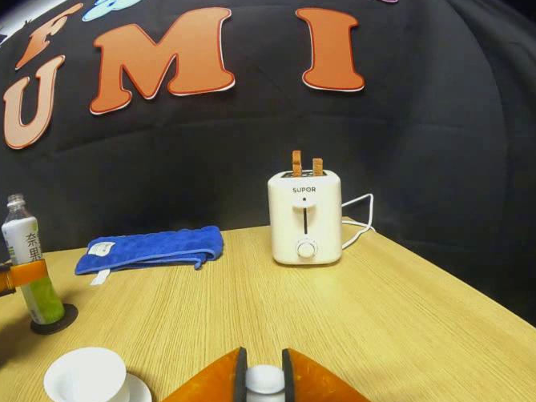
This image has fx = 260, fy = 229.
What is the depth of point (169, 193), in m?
0.62
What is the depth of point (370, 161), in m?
0.62
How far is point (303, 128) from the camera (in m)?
0.57
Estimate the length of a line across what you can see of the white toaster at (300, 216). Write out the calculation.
Physical size ~ 12.0 cm
Edges: (270, 219), (341, 214)
Size in pixels = sqrt((341 - 270)**2 + (219 - 214)**2) = 71 px
